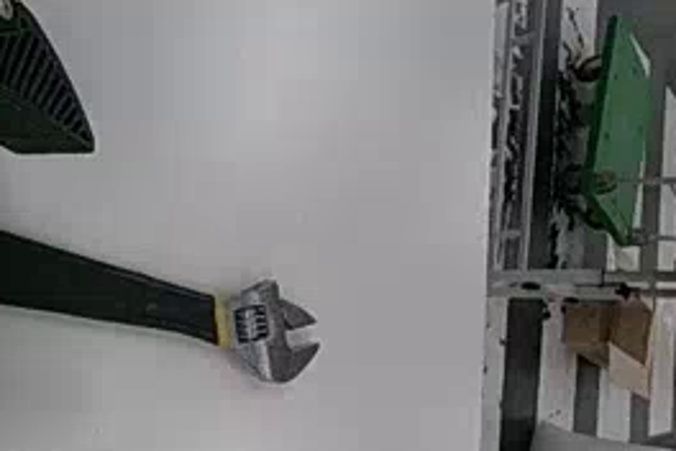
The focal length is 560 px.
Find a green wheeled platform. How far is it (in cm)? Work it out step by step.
Location: (623, 134)
Edge pixels: (605, 232), (632, 34)
Span in pixels = sqrt((632 - 605)^2 + (232 - 34)^2) = 200 px
True span: about 90.6 cm
Depth = focal length * true span / span in pixels = 560 * 90.6 / 200 = 253.7 cm
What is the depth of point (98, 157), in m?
0.22
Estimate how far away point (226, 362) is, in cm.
26.5
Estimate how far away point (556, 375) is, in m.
2.42
